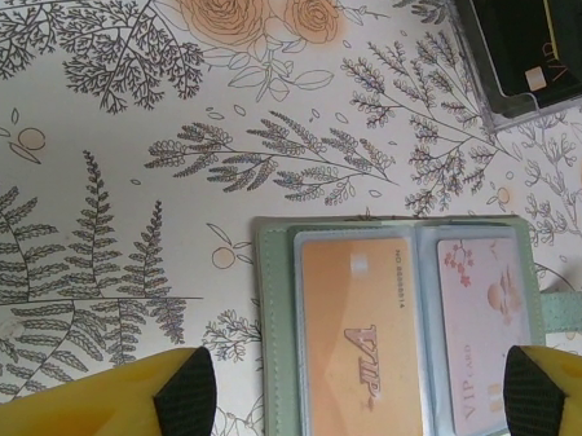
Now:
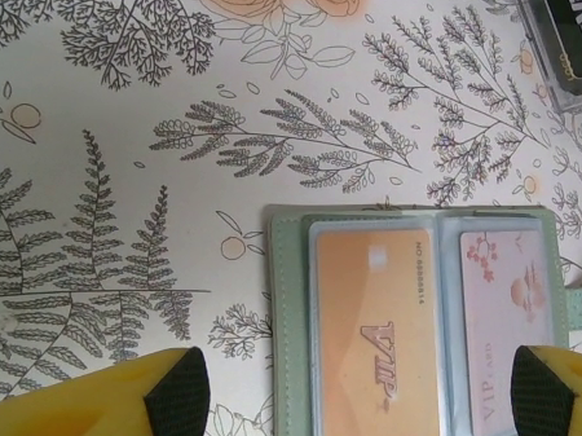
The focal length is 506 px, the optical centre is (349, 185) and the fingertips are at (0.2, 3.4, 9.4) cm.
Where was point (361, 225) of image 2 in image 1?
[343, 235]
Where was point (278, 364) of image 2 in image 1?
[267, 365]
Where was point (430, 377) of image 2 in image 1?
[412, 377]
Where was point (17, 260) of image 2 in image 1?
[24, 271]
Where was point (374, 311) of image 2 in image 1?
[357, 314]
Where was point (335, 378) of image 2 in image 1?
[322, 378]
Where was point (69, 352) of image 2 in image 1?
[72, 356]
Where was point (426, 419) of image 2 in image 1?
[409, 418]
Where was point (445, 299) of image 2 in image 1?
[425, 303]
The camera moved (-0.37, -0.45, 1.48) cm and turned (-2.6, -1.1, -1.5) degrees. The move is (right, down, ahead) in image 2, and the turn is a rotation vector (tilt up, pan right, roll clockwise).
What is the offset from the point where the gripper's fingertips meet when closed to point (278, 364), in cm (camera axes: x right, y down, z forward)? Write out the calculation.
Match in image 1: (267, 365)
Lens distortion: small
Without the rotation = (267, 365) rotated by (2.6, 1.1, 1.5) degrees = (274, 337)
Parallax in y = 337 - 364 = -27 px
Pixels from centre = 337 - 185 = 152 px
Depth = (focal length × move down - pixels from centre × move ahead) / parallax = (506 × (-0.45) - 152 × 1.48) / (-27) = (-227.7 - 224.96) / (-27) = -452.66 / (-27) = 16.8 cm
Right of the camera = (x - centre x) × depth / focal length = (278 - 349) × 16.8 / 506 = -2.4 cm
Down from the camera = (y - centre y) × depth / focal length = (364 - 185) × 16.8 / 506 = 5.9 cm
From the fingertips = (right, down, depth) - fingertips = (-2.4, 5.9, 16.8) - (0.2, 3.4, 9.4) = (-2.6, 2.5, 7.4) cm
Would the fingertips close on that exact spot? no
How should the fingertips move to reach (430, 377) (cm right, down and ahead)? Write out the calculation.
Match in image 1: (412, 377)
Lens distortion: small
Without the rotation = (412, 377) rotated by (2.6, 1.1, 1.5) degrees = (416, 353)
Parallax in y = 353 - 377 = -24 px
Pixels from centre = 353 - 185 = 168 px
Depth = (focal length × move down - pixels from centre × move ahead) / parallax = (506 × (-0.45) - 168 × 1.48) / (-24) = (-227.7 - 248.64) / (-24) = -476.34 / (-24) = 19.8 cm
Right of the camera = (x - centre x) × depth / focal length = (430 - 349) × 19.8 / 506 = 3.2 cm
Down from the camera = (y - centre y) × depth / focal length = (377 - 185) × 19.8 / 506 = 7.5 cm
From the fingertips = (right, down, depth) - fingertips = (3.2, 7.5, 19.8) - (0.2, 3.4, 9.4) = (3.0, 4.1, 10.4) cm
Would the fingertips close on that exact spot? no
